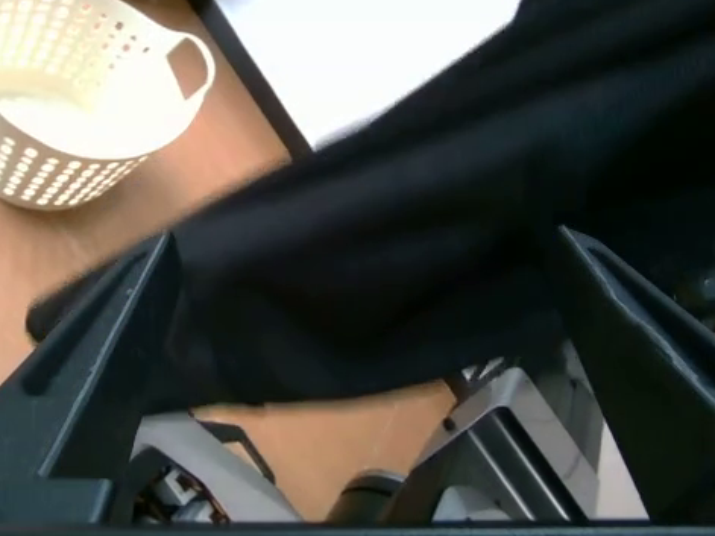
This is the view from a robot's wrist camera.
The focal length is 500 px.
Which has the larger depth value, point (141, 176) or point (96, 175)? I think point (141, 176).
Between point (504, 500) and point (225, 494), which is nearer the lens? I'd say point (504, 500).
Looking at this photo, what's the depth of point (37, 56)? I need it in cm. A rough figure will do. About 102 cm.
Give the range difference of point (116, 120) relative to point (46, 179). I need it in cm. A rough figure will do. Point (116, 120) is 31 cm farther back.
